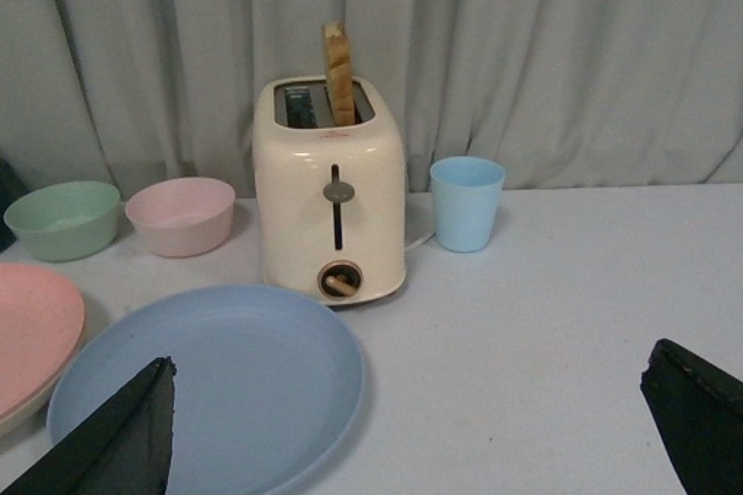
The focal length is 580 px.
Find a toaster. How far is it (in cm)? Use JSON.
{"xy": [330, 181], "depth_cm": 46.3}
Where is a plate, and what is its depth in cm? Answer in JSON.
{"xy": [270, 365], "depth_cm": 47.0}
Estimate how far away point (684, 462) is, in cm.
9.0
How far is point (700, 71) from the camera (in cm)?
64.4
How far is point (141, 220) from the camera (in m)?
0.640
